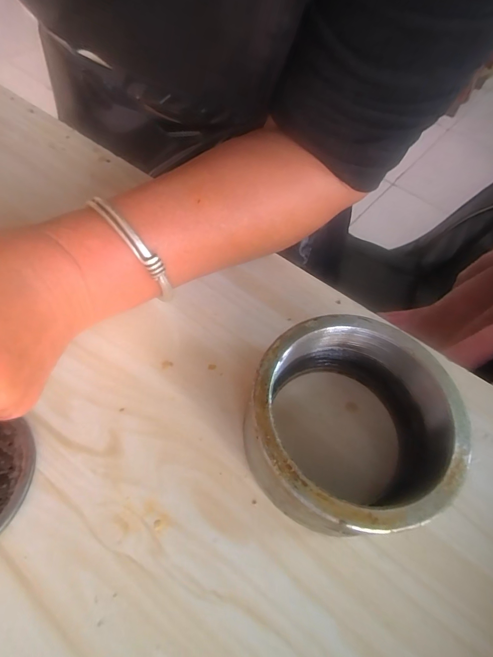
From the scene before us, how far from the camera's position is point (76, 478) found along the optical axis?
0.618ft

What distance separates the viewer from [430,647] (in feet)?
0.545

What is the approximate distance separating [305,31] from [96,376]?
0.686ft

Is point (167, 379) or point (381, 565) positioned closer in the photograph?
point (381, 565)

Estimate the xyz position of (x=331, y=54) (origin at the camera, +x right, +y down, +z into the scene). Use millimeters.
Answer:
(41, -131, 175)

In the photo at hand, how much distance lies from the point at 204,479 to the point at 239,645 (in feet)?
0.233

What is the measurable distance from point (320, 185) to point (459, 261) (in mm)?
445

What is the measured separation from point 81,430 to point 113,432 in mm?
17

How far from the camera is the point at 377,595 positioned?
174 millimetres

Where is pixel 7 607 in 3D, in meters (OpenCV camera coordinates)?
(-0.104, 0.122, 0.160)

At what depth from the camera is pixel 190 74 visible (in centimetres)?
23.9

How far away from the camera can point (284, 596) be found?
17.3cm

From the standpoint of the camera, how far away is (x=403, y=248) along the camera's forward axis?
75.1cm

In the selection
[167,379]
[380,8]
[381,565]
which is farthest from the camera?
[167,379]

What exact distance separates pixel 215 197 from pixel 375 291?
24.98 inches

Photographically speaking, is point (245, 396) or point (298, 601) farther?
point (245, 396)

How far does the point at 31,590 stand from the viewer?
0.537 ft

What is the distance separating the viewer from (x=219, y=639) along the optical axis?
16.1 cm

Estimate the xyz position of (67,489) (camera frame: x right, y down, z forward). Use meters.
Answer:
(-0.091, 0.081, 0.186)

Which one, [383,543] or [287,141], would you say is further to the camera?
[287,141]

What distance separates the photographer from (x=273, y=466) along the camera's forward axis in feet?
0.508

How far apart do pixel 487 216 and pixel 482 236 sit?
29mm

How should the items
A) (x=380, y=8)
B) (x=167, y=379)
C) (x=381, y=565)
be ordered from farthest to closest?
(x=167, y=379)
(x=381, y=565)
(x=380, y=8)
